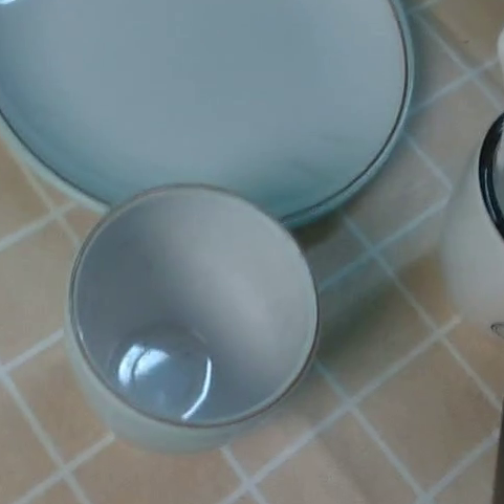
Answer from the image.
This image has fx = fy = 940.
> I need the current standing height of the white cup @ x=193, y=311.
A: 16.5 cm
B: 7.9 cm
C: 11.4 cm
B
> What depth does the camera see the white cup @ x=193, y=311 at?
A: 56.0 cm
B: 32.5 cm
B
